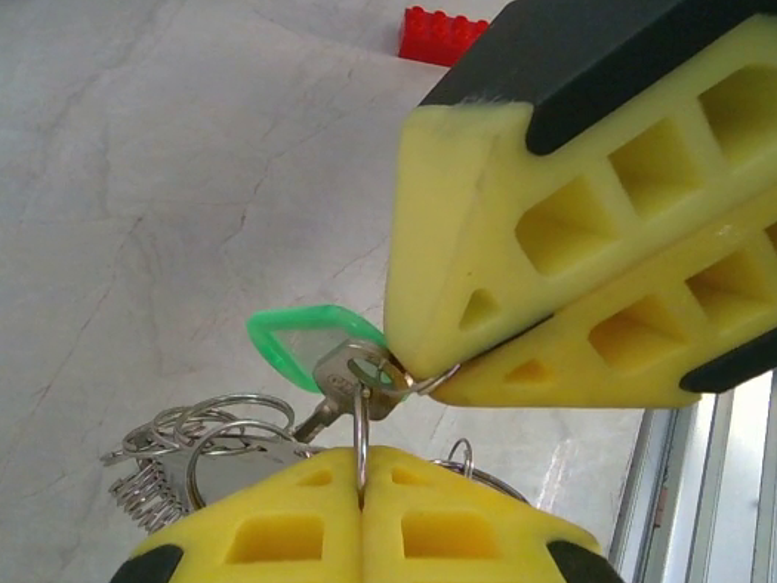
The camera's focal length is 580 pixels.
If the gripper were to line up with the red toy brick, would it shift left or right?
right
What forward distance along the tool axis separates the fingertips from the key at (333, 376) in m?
0.010
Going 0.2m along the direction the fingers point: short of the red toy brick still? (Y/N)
Y.
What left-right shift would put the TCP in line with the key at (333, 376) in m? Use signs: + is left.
0.005
